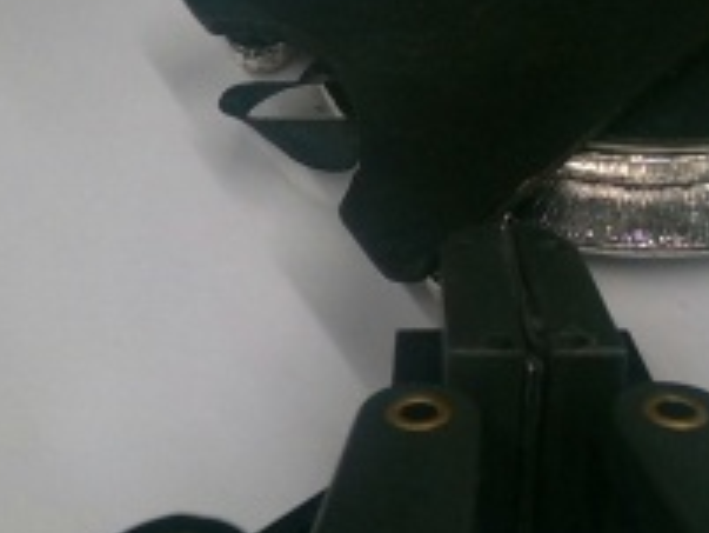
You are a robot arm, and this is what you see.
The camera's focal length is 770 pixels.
Which is closer to the camera if you compare pixel (312, 82) and pixel (40, 54)?
A. pixel (312, 82) B. pixel (40, 54)
A.
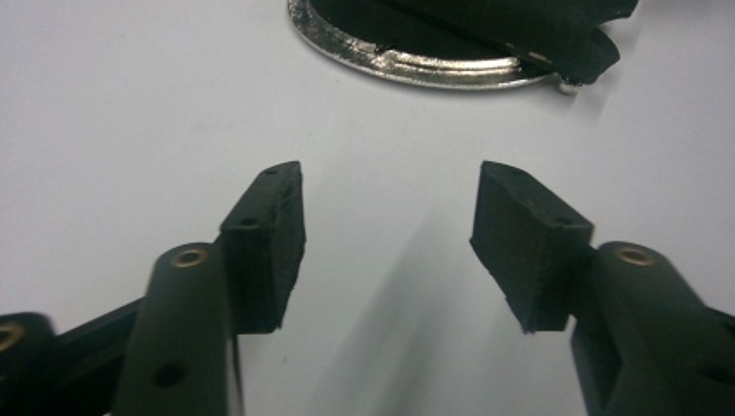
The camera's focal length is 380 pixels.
Which is closer to the camera if you compare pixel (692, 94) and pixel (458, 219)?
A. pixel (458, 219) B. pixel (692, 94)
A.
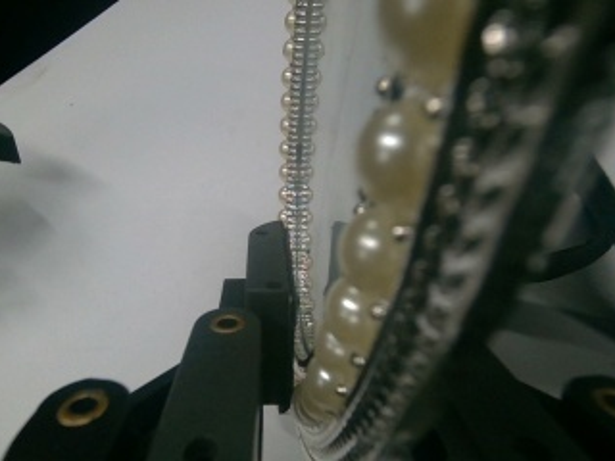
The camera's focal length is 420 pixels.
Which is closer to the camera if you compare pixel (565, 258) and pixel (362, 310)?
A. pixel (565, 258) B. pixel (362, 310)
B.
